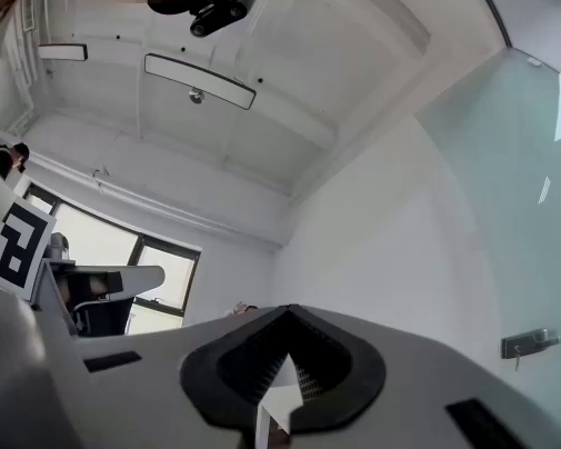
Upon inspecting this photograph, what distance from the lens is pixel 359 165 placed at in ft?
4.559

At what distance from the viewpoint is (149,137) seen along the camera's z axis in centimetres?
215.4

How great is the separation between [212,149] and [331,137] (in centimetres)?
185.2

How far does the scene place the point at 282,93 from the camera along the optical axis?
1791 mm

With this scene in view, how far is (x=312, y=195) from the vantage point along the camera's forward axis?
2.019m

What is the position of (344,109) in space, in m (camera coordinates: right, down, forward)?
(0.826, -1.505, 1.847)

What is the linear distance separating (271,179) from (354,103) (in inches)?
70.31

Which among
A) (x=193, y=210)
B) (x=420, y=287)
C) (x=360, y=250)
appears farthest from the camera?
(x=193, y=210)

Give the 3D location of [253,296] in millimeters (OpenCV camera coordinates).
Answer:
(-360, 953, 2126)

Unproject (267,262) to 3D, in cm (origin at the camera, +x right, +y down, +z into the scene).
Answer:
(-19.5, 55.6, 239.4)

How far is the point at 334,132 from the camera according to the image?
207.7cm

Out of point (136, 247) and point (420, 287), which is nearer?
point (420, 287)

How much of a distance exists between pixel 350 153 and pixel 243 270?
80.27 inches

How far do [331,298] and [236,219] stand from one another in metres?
1.684

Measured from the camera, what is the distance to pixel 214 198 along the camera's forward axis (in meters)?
2.344

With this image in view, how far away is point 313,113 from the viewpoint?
1.968m

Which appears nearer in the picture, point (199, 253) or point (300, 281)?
point (300, 281)

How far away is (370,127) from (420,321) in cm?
192.5

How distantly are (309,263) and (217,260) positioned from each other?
48.77 inches

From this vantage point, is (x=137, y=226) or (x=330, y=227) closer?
(x=330, y=227)

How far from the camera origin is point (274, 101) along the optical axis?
176.6 centimetres

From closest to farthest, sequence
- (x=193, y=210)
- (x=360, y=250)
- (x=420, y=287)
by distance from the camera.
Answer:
(x=420, y=287)
(x=360, y=250)
(x=193, y=210)

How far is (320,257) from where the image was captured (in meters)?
1.508
